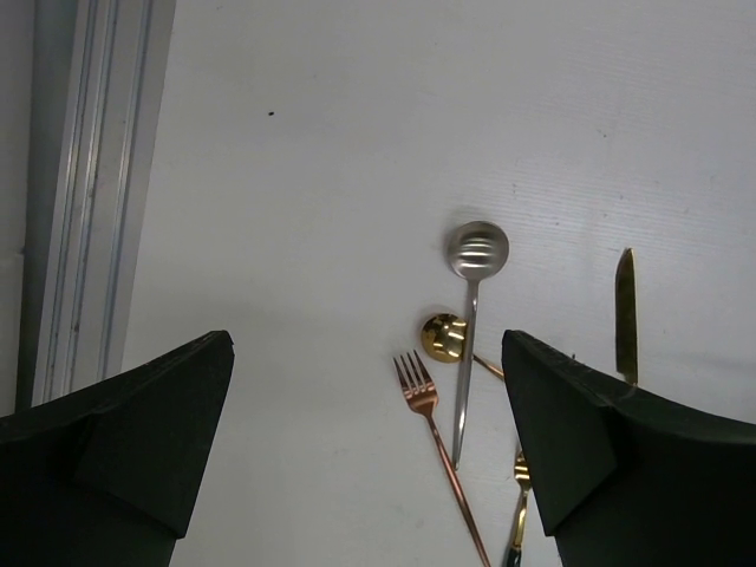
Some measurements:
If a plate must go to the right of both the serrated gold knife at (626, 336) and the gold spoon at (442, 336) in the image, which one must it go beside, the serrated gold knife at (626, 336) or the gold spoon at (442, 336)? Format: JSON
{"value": "the serrated gold knife"}

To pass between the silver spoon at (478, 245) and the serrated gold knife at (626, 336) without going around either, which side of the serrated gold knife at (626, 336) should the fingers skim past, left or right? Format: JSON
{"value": "left"}

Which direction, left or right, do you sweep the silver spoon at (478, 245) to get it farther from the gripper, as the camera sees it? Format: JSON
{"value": "right"}

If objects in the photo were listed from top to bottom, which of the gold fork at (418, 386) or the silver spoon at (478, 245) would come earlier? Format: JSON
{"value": "the silver spoon"}

